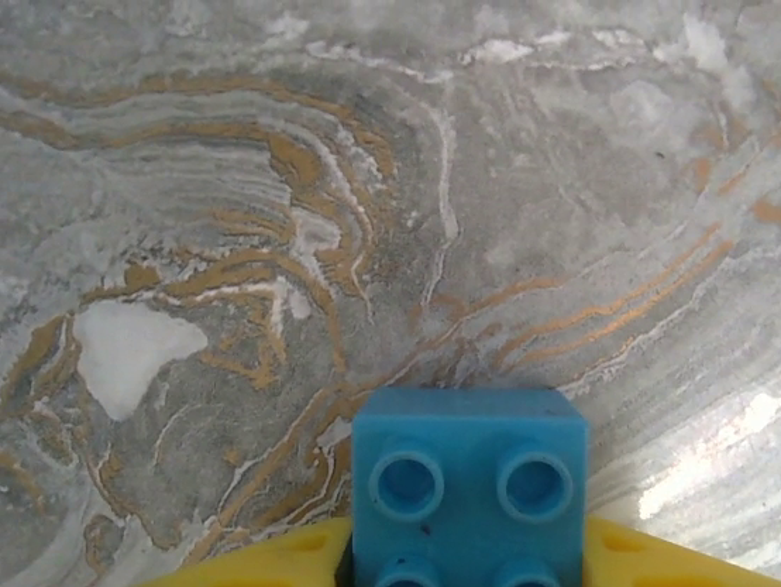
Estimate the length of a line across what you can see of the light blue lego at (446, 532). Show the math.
Actual span ≈ 3.0 cm
Opposite edges: (354, 532), (582, 532)
Span in pixels = 582 - 354 = 228 px
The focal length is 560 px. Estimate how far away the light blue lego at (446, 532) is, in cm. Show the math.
Depth = focal length × actual span / span in pixels = 560 × 3.0 / 228 = 7.4 cm
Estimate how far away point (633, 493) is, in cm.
9.5
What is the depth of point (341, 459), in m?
0.093
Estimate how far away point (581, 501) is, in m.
0.072
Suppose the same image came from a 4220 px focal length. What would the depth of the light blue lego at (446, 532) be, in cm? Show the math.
Depth = focal length × actual span / span in pixels = 4220 × 3.0 / 228 = 55.5 cm
